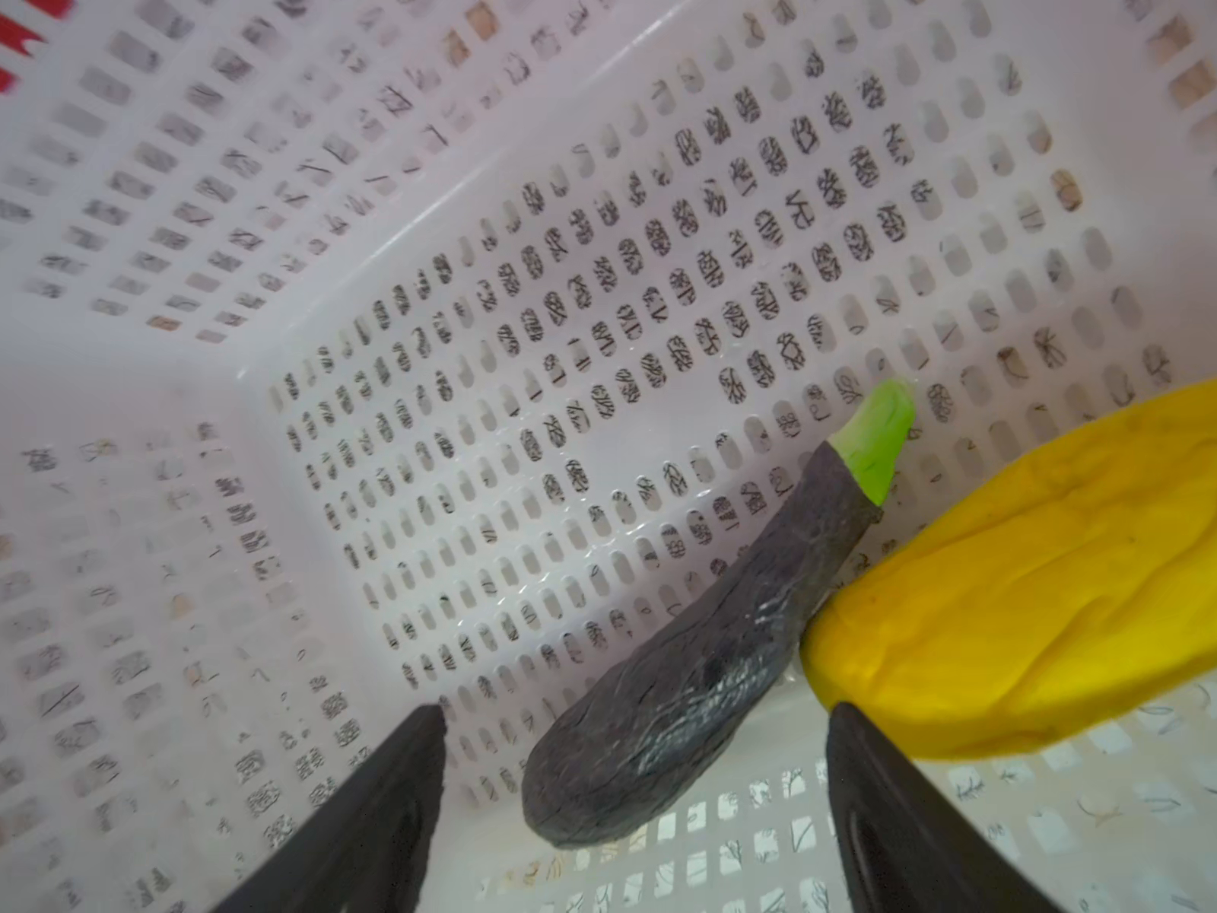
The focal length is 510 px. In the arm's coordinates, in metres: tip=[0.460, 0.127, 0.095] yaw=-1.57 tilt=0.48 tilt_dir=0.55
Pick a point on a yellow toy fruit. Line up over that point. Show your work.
Yellow toy fruit: at (1170, 534)
Where the gripper would land: (677, 627)
Gap right in the picture ≈ 0.096 m
Gap up in the picture ≈ 0.035 m
Picture right, in the arm's axes = (cos(yaw), sin(yaw)) = (cos(-1.57), sin(-1.57)) = (0.001, -1.000)
Picture up, in the arm's axes = (-sin(yaw), cos(yaw)) = (1.000, 0.001)
Move = gap right × picture right + gap up × picture up = 0.096 × (0.001, -1.000) + 0.035 × (1.000, 0.001) = (0.035, -0.096) m
New position = tip + move = (0.460, 0.127) + (0.035, -0.096) = (0.495, 0.031) m
Distance to move = √(0.035² + (-0.096)²) = 0.102 m
Lined up before moving (within 0.02 m)? 0.102 ≥ 0.02, so no
